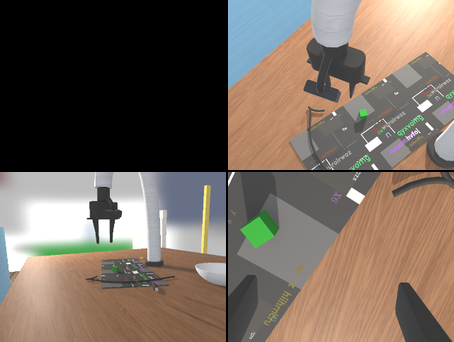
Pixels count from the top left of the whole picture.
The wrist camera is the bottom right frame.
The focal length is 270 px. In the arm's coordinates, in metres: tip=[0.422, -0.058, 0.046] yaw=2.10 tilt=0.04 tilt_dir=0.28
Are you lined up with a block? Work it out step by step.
Block: pixel (260, 229)
Where the gripper would land: (332, 208)
Offset right in the picture: about -0.055 m
Offset up in the picture: about -0.013 m
Picture right, in the arm's axes = (cos(yaw), sin(yaw)) = (cos(2.10), sin(2.10)) = (-0.505, 0.863)
Picture up, in the arm's axes = (-sin(yaw), cos(yaw)) = (-0.863, -0.505)
Move = offset right * picture right + offset up * picture up = -0.055 * (-0.505, 0.863) + (-0.013) * (-0.863, -0.505) = (0.039, -0.041) m
Goal = tip + move = (0.422, -0.058) + (0.039, -0.041) = (0.461, -0.099) m
Length of the move = sqrt(0.039^2 + (-0.041)^2) = 0.057 m
Lined up (within 0.02 m)? 0.057 >= 0.02, so no
